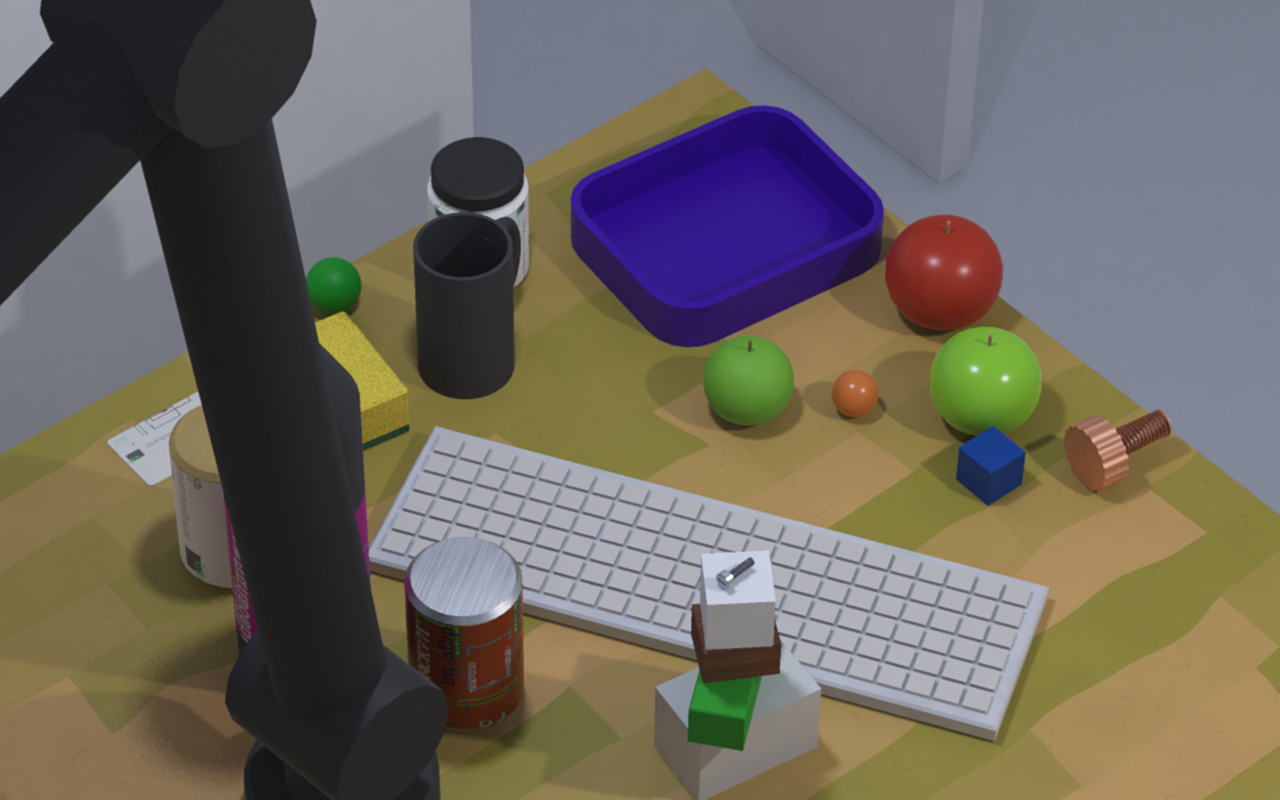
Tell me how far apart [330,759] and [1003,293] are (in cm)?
185.7

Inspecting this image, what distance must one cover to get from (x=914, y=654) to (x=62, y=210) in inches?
32.17

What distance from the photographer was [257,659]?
7.785 feet

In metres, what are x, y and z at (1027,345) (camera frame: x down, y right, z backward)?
(-0.037, 0.264, -2.678)

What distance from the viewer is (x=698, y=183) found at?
9.414 ft

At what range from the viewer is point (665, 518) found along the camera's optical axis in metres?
2.618

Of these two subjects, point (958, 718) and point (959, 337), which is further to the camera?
point (959, 337)

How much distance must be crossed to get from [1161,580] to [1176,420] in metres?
1.366

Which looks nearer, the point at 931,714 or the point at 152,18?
the point at 152,18

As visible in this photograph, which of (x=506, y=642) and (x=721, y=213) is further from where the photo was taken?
(x=721, y=213)

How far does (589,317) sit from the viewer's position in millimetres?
2775

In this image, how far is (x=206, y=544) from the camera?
2560 mm

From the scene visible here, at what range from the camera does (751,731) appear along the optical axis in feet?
8.041

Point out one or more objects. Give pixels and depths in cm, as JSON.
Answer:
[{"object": "tray", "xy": [725, 225], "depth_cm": 283.8}, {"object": "bolt", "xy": [730, 575], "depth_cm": 237.6}]

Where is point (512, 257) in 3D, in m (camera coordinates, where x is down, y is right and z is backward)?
(-0.097, -0.086, -2.662)

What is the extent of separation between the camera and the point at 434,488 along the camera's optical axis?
2634mm

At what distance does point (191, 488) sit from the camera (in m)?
2.527

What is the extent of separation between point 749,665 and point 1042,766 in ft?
0.706
